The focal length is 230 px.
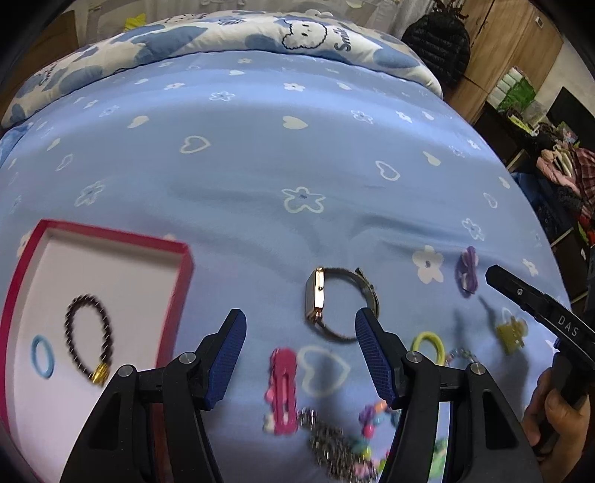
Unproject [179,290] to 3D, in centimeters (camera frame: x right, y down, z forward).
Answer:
(-8.1, 2.4, 13.6)

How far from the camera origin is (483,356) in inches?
6.21

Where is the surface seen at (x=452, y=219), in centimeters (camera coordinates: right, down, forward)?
(19.7, -4.5, 24.9)

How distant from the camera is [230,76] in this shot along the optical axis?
0.358 m

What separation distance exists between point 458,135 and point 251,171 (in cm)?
56.8

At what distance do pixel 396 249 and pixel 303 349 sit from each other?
0.126m

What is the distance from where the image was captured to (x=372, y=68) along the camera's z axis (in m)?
0.610

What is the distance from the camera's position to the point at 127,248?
0.143 meters

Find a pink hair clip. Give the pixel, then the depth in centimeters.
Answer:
(283,390), 12.4 centimeters

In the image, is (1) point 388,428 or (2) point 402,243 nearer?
(1) point 388,428

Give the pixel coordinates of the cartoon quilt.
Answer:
(305, 33)

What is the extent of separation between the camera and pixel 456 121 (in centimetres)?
49.7

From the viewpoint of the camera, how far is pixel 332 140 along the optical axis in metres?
0.275

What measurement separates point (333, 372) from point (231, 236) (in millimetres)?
128

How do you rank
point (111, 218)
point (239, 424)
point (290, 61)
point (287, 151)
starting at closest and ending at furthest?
point (239, 424), point (111, 218), point (287, 151), point (290, 61)

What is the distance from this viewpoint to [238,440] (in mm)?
105

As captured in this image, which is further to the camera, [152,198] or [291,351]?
[152,198]

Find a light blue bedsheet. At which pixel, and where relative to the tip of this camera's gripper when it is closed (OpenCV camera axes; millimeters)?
(260, 148), offset (-45, -154, 108)

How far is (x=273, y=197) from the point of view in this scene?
0.673 ft

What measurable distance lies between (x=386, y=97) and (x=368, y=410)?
0.619 meters

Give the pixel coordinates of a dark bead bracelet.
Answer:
(87, 336)

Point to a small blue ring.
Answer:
(41, 356)

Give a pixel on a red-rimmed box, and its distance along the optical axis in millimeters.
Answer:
(186, 260), 143 millimeters
